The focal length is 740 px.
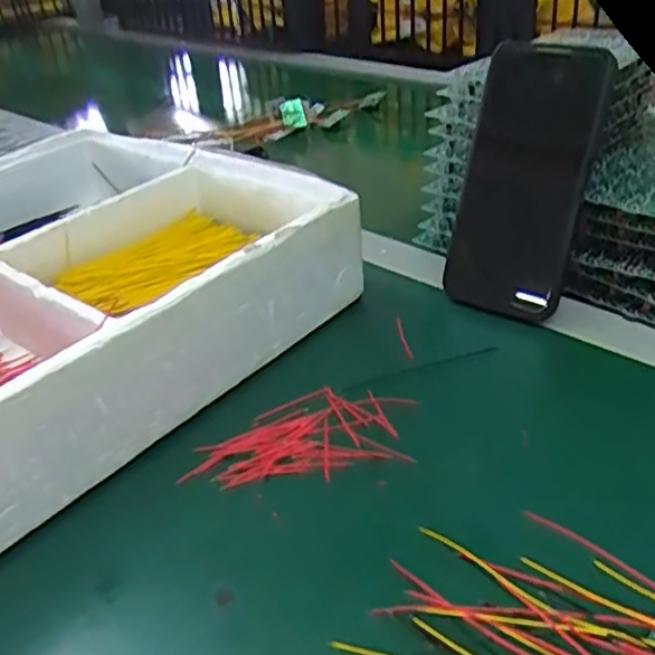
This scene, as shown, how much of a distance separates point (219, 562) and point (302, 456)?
0.074 metres

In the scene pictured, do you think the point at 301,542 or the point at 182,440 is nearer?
the point at 301,542

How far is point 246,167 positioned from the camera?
532 mm

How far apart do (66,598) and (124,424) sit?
8.6cm

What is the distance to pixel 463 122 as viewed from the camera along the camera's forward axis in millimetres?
528

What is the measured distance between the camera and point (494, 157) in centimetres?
47.7

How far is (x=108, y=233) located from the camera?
0.519m

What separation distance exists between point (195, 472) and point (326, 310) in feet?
0.487

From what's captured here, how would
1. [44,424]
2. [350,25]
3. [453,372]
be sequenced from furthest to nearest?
[350,25]
[453,372]
[44,424]

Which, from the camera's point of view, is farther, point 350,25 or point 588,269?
point 350,25

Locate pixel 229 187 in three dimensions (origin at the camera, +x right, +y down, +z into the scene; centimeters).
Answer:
(-7.0, -10.1, 52.7)

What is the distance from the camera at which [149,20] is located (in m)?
1.412

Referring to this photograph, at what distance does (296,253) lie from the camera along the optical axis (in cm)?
43.4

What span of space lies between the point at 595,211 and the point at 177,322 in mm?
267

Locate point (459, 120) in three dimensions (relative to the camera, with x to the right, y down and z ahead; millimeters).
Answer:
(95, -149, 528)

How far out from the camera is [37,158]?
0.630 m

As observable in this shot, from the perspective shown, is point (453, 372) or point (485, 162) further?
point (485, 162)

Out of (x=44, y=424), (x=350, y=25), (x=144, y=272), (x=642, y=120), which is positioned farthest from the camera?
(x=350, y=25)

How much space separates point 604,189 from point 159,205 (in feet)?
1.017

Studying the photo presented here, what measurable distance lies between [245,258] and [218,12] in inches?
37.76

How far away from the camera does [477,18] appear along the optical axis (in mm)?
1001

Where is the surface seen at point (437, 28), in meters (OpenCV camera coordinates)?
(0.156, -0.424, 1.038)

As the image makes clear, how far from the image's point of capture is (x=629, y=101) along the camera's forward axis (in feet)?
1.828
